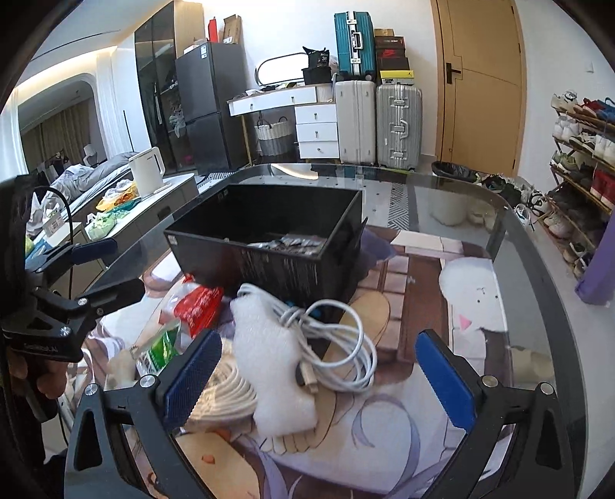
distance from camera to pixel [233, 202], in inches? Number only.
11.4
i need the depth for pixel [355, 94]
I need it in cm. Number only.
138.7
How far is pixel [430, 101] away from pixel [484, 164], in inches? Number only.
32.0
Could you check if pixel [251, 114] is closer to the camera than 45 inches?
No
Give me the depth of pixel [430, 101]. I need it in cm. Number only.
157.7
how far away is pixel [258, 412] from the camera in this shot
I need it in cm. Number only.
11.8
